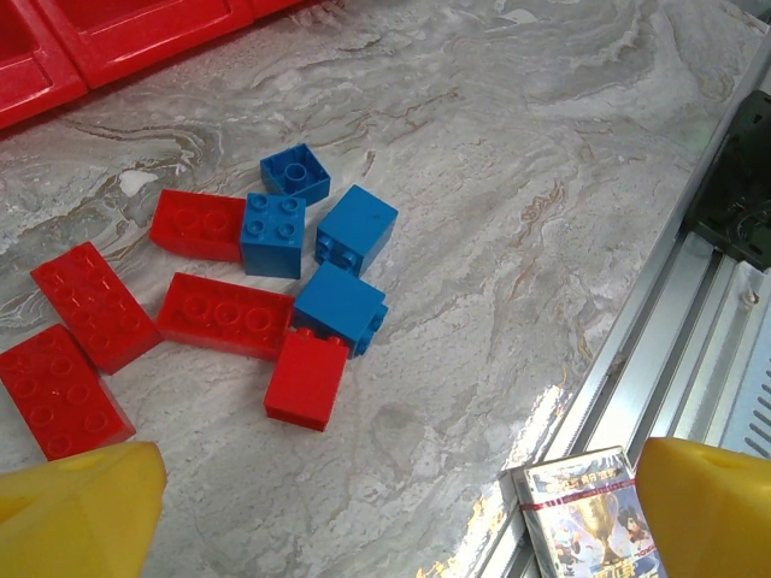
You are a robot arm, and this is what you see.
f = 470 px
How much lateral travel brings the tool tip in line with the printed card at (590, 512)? Relative to the jaws, the side-to-side position of the printed card at (590, 512) is 98 millimetres to the right.
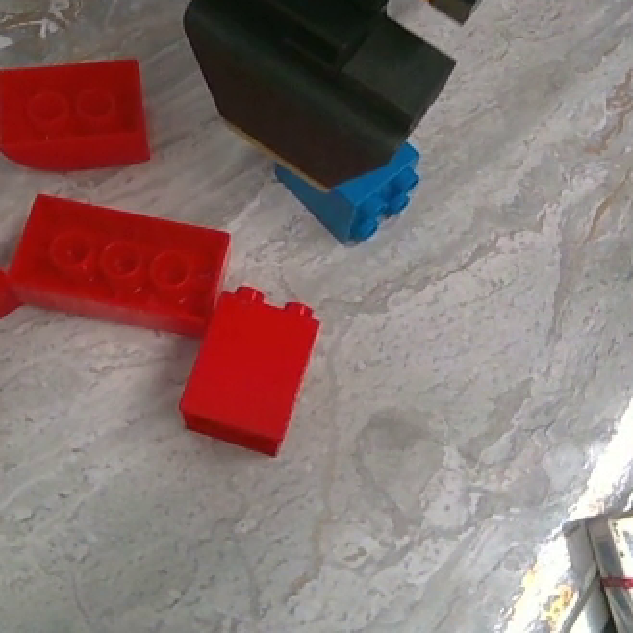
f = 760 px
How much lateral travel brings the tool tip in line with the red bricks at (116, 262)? Relative to the jaws, the side-to-side position of the red bricks at (116, 262) is 77 millimetres to the left.
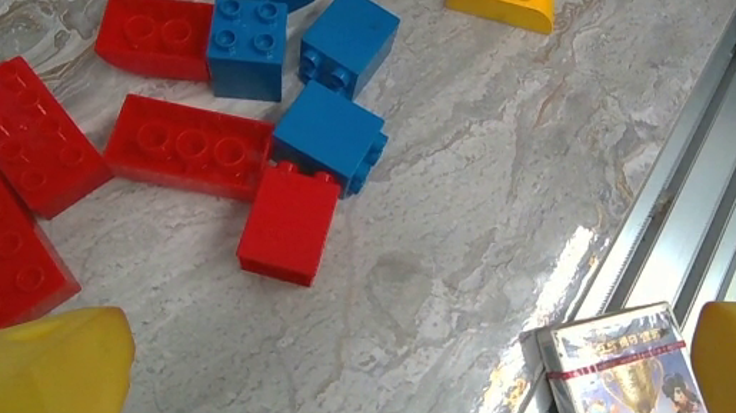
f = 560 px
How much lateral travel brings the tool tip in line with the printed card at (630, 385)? Relative to the jaws, the side-to-side position of the printed card at (630, 385) is 94 millimetres to the right.
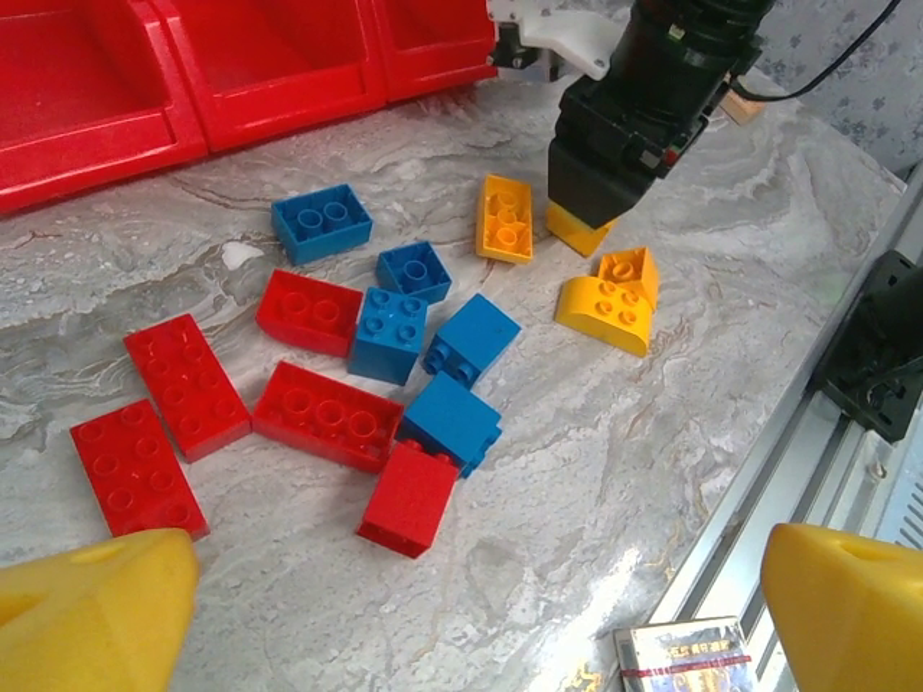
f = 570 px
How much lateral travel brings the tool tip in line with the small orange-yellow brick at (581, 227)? Relative to the jaws, the side-to-side position of the small orange-yellow brick at (581, 227) is 70 millimetres to the right.
